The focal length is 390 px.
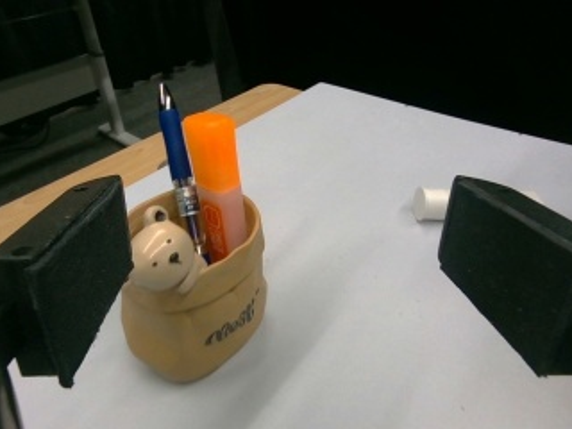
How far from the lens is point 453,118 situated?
1.494 feet

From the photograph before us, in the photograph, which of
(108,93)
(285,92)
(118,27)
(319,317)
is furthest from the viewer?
(118,27)

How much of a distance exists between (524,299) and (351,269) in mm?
196

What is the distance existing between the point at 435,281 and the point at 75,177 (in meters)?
0.359

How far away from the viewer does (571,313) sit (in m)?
0.073

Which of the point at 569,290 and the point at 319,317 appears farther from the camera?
the point at 319,317

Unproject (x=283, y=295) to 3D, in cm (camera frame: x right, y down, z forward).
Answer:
(-0.2, 5.4, 25.8)

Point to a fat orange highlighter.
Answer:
[218, 183]

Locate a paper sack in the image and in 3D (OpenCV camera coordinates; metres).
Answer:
[193,308], at (-0.042, 0.043, 0.175)

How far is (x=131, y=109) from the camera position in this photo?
2.036 meters

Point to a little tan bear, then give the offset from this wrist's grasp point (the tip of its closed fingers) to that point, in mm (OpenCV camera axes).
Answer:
(163, 258), offset (-49, 15, 35)

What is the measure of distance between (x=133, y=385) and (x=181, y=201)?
0.344 feet

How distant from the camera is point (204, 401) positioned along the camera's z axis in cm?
20.2

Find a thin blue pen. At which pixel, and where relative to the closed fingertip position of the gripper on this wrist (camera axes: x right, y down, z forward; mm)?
(176, 152), offset (-61, -36, 95)

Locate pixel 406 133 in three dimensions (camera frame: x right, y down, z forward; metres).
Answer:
(0.130, -0.089, 0.433)

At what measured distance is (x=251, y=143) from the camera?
1.374 feet

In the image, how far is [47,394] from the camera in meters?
0.201

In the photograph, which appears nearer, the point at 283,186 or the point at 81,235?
the point at 81,235

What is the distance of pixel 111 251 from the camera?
0.294ft

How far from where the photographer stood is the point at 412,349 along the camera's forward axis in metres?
0.228

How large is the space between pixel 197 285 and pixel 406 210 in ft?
0.702
